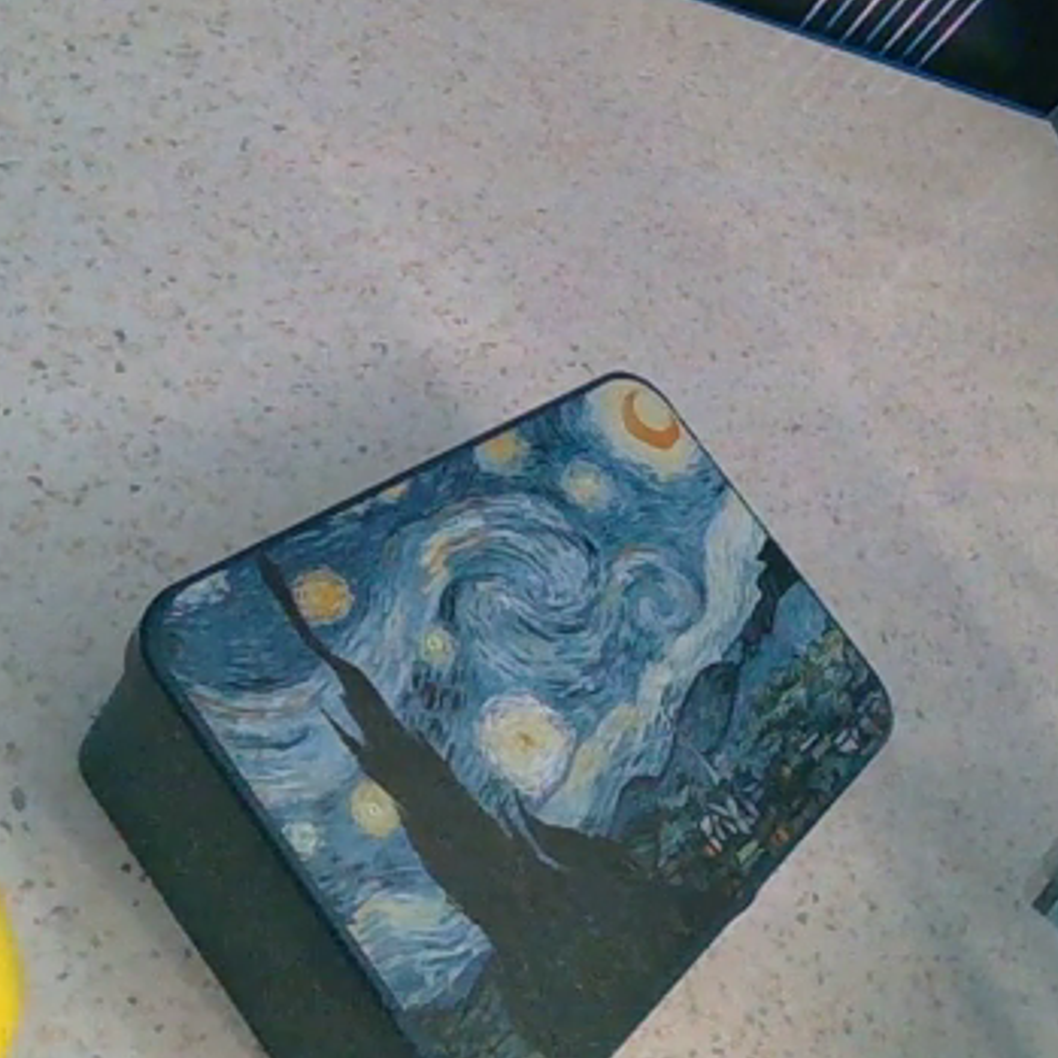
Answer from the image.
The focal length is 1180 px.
The true width of the starry-night tin is 12.7 cm.
The estimated depth of the starry-night tin from the camera is 25.1 cm.
Lengthwise, the starry-night tin comes in at around 18.2 cm.
